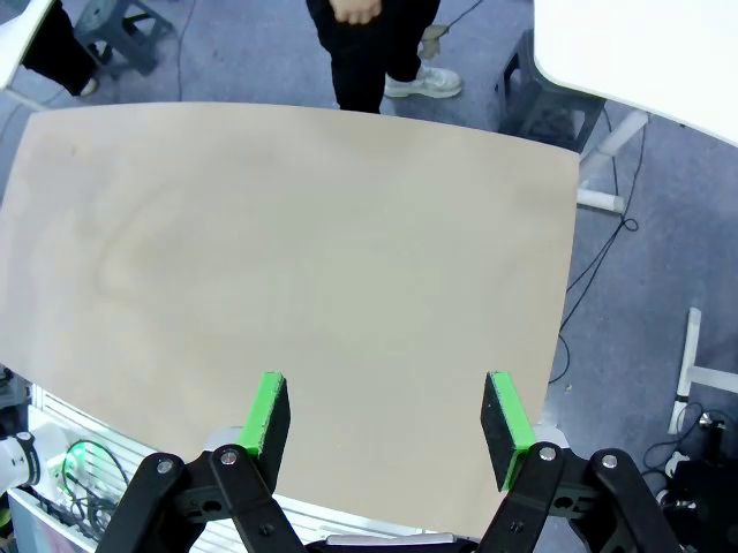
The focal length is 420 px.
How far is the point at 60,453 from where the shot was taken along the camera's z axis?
2.428ft

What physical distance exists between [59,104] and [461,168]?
247.2 cm

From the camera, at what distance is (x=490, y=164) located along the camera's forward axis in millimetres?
582

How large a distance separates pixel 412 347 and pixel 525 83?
36.94 inches

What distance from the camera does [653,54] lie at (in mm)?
563

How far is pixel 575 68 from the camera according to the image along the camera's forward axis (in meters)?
0.58

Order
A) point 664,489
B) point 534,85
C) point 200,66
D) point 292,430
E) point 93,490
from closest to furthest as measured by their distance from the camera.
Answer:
point 292,430, point 93,490, point 534,85, point 664,489, point 200,66

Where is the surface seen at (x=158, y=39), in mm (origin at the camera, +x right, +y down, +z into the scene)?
(-1118, -1304, 1722)

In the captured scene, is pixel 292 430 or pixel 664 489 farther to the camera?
pixel 664 489

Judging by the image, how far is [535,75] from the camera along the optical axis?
1.03 m

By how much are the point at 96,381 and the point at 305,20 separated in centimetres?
171.1

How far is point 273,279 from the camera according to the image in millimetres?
606

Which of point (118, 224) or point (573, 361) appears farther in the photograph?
point (573, 361)

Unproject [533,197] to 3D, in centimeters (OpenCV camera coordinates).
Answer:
(23.8, -13.1, 57.1)

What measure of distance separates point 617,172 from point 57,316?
1.82 metres

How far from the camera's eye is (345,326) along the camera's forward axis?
0.59m

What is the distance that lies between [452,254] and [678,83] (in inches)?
22.25

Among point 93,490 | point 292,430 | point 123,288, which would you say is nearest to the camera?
point 292,430

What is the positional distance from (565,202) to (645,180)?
118.9 centimetres

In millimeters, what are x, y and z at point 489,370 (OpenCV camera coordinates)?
(165, 116, 559)

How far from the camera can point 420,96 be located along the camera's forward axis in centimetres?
151.2

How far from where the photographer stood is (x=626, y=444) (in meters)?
1.32

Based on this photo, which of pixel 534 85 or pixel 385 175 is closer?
pixel 385 175
